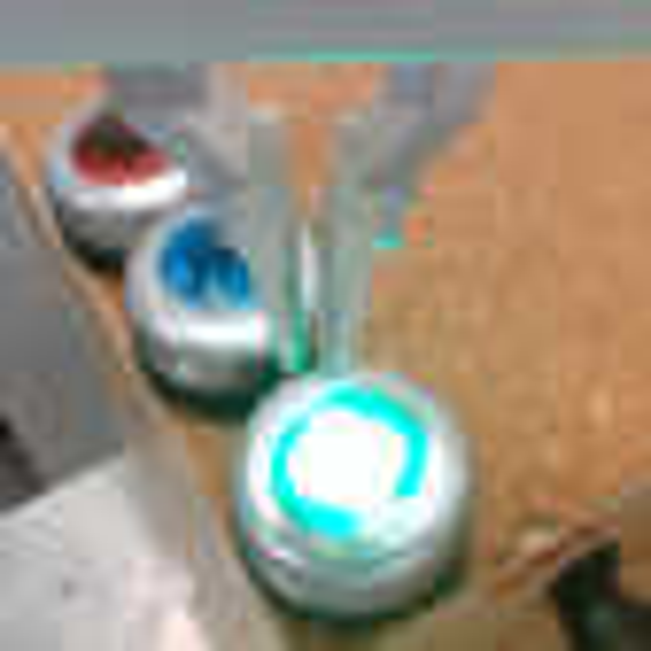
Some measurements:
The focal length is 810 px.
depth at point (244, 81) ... 15.2 in
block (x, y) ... Not in view
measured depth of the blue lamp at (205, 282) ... 9.9 in
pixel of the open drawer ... Not in view
